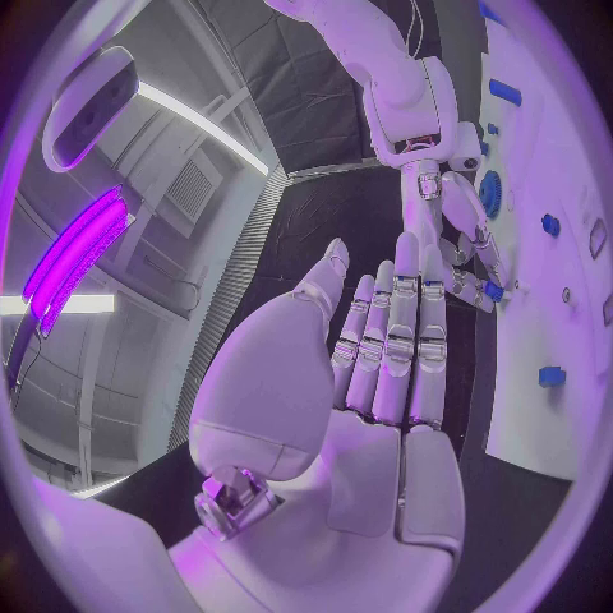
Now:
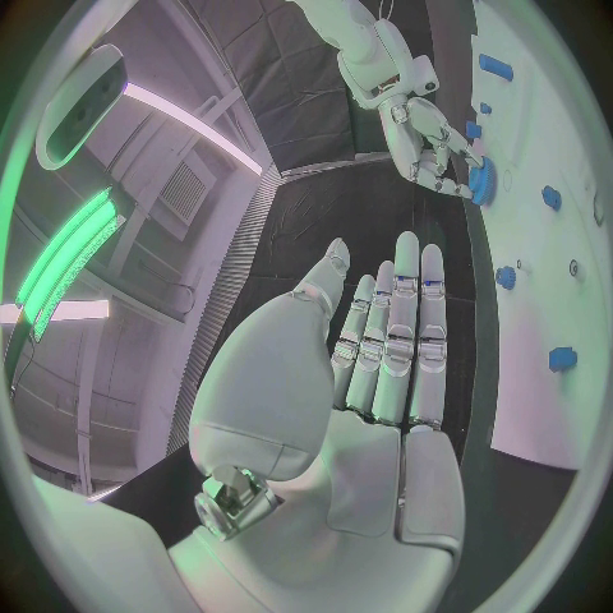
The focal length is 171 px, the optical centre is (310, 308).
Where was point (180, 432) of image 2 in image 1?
[182, 428]
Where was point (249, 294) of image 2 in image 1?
[254, 293]
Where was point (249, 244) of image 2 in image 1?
[255, 244]
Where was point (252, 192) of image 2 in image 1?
[258, 192]
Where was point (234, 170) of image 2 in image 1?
[240, 169]
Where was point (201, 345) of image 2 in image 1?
[205, 342]
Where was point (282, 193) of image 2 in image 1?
[289, 194]
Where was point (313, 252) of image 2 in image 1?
[318, 254]
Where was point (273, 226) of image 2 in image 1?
[280, 227]
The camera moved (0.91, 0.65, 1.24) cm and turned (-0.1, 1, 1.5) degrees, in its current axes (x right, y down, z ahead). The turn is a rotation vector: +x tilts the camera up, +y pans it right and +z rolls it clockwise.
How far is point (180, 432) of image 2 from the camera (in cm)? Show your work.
Same point in image 1: (182, 428)
Lens distortion: too large to triangulate
Depth by eye ≈ 101.2 cm
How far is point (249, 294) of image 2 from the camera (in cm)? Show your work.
Same point in image 1: (254, 293)
Lens distortion: small
With the camera's turn undone = (254, 293) rotated by (0.1, -1, -1.5) degrees = (250, 294)
Disparity in x = 250 − 249 = 1 px, too small to triangulate
Depth by eye ≈ 114.0 cm
